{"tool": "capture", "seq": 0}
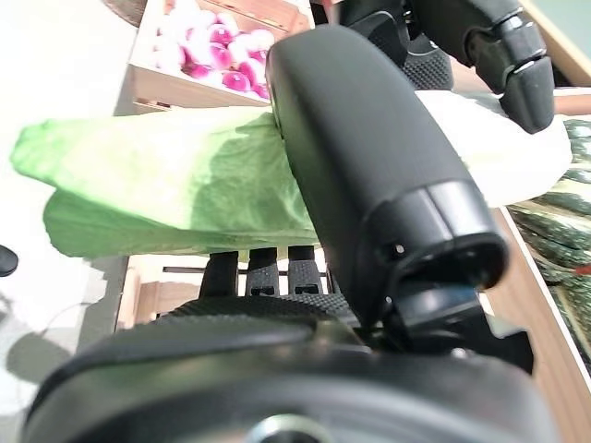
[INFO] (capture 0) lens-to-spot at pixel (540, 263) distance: 349 millimetres
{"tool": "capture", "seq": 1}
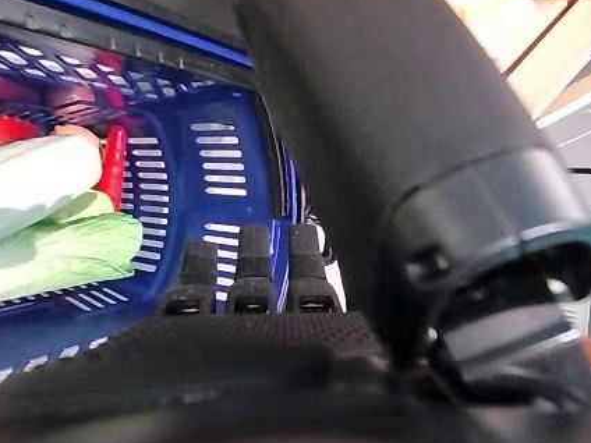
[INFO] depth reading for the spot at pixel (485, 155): 54 millimetres
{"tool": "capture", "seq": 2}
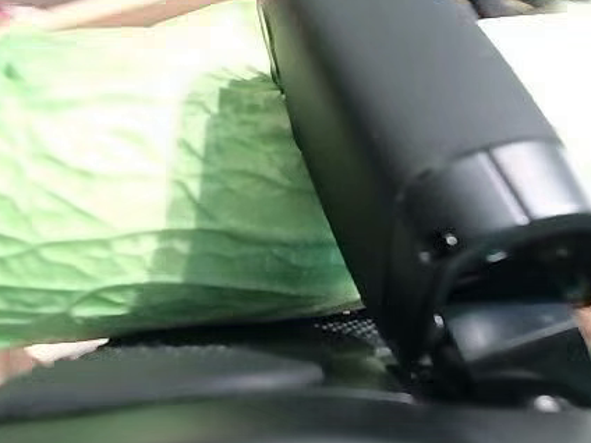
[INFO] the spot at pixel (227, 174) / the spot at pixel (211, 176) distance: 3 millimetres
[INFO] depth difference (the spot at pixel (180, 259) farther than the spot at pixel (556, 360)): 27 millimetres
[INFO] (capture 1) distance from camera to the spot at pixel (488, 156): 54 millimetres
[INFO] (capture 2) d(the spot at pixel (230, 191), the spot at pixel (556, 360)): 56 millimetres
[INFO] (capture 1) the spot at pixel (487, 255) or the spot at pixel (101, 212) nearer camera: the spot at pixel (487, 255)
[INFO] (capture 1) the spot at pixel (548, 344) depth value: 58 millimetres
